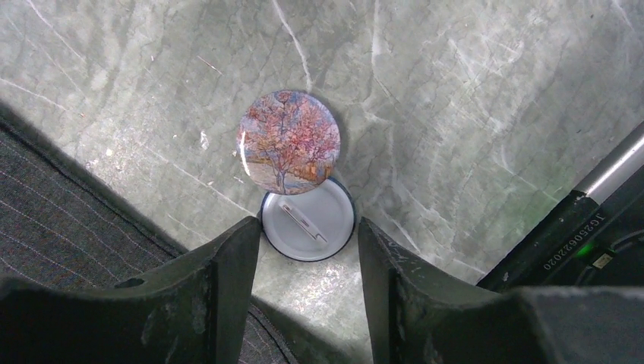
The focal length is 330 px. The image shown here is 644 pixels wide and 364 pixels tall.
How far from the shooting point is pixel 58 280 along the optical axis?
0.512 feet

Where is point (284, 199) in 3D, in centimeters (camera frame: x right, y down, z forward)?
(-1.6, 0.7, 14.4)

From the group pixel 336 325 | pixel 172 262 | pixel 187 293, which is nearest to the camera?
pixel 187 293

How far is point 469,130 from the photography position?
0.468ft

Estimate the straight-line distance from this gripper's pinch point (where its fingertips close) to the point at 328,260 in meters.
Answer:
0.02

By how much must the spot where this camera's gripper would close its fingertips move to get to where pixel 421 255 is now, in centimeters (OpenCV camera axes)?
(5.4, 1.7, 0.8)

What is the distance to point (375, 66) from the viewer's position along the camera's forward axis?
136 millimetres

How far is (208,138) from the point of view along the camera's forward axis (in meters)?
0.14

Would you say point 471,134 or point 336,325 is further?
point 336,325

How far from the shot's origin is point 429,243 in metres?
0.15

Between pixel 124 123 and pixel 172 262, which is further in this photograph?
pixel 124 123

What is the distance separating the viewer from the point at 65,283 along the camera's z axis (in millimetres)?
157

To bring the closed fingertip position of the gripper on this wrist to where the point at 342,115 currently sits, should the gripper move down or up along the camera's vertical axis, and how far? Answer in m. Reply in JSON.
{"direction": "up", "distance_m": 0.047}

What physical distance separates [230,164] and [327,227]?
5.2 cm

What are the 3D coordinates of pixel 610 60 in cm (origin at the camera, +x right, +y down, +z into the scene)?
(12.1, -5.2, 13.5)

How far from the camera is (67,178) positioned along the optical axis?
145mm

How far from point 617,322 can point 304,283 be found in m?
0.14

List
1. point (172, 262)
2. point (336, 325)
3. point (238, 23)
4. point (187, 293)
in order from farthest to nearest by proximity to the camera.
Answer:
point (336, 325) > point (238, 23) > point (172, 262) > point (187, 293)

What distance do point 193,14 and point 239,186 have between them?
7.4cm

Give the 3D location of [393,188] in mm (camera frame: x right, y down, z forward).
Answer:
(33, 2, 149)

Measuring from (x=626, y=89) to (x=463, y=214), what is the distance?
8.5 centimetres

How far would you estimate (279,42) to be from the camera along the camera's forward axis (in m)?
0.13

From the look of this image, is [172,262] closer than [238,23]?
Yes

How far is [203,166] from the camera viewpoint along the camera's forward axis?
14.7 centimetres

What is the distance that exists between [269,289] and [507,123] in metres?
0.13

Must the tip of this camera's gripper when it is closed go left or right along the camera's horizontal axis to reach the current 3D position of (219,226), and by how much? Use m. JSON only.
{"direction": "left", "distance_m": 0.042}

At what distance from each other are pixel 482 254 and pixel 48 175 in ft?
0.67
